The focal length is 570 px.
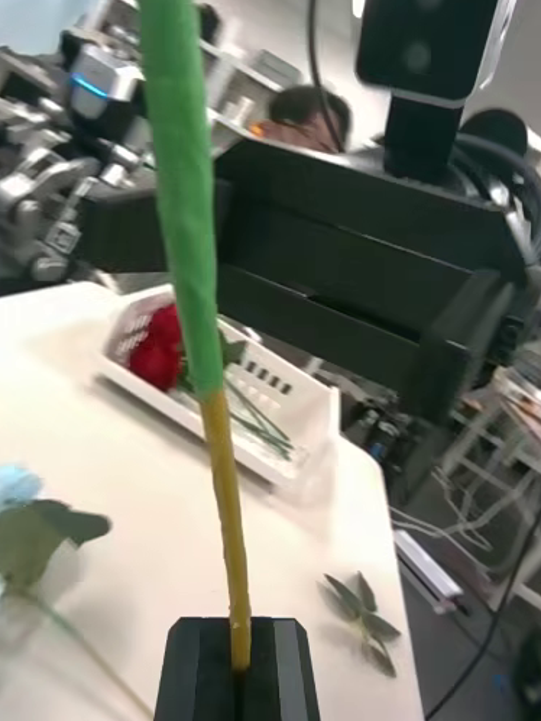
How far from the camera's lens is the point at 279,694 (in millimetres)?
88

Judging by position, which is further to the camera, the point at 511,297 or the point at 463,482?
the point at 463,482

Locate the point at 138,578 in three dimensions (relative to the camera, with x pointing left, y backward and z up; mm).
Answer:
(122, -518, -200)

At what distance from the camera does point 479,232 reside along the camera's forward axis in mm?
172

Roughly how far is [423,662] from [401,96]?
2.286m

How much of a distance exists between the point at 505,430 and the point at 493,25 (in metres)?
4.129

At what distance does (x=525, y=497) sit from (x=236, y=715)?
414.3 centimetres

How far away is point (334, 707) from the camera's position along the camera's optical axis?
0.518 meters

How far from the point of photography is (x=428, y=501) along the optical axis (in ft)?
11.364

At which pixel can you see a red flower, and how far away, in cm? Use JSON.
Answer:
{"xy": [159, 348], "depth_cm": 84.3}

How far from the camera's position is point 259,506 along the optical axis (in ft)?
2.505

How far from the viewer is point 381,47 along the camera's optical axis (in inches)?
6.99

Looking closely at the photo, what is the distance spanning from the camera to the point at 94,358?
799 mm

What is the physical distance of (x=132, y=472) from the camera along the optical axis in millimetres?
662

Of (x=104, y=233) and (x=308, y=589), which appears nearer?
(x=104, y=233)

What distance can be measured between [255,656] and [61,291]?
103.8cm

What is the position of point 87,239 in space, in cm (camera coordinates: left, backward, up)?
(5.1, -15.4, 3.3)

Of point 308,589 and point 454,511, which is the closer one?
point 308,589
